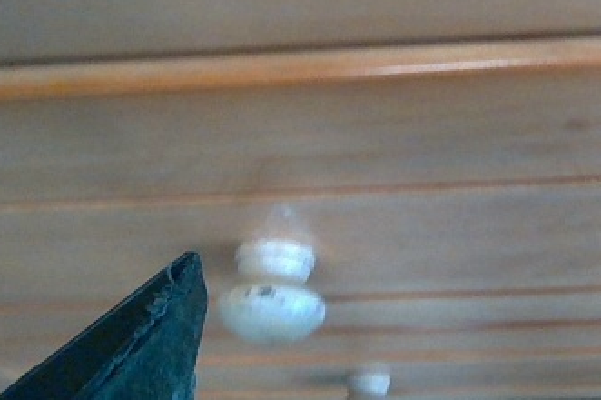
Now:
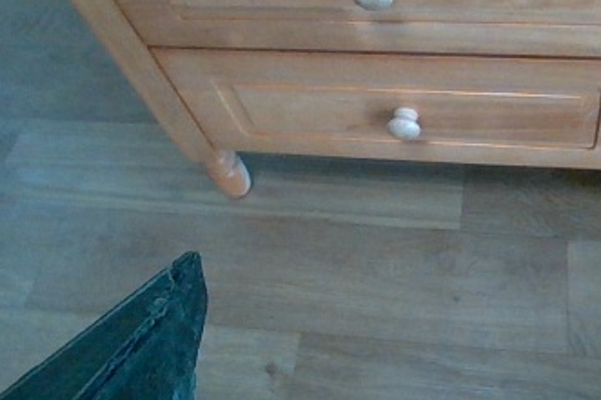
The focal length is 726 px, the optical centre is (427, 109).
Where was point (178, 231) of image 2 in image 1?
out of view
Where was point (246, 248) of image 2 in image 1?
out of view
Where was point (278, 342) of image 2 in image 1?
out of view
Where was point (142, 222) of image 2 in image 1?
out of view
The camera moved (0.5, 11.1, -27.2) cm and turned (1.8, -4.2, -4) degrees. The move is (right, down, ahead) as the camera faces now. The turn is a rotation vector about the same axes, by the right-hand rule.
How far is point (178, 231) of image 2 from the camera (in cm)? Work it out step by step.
Same point in image 1: out of view, so can't triangulate
Depth by eye ≈ 74.1 cm
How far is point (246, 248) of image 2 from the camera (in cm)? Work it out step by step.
Same point in image 1: out of view, so can't triangulate
Depth by eye ≈ 72.1 cm
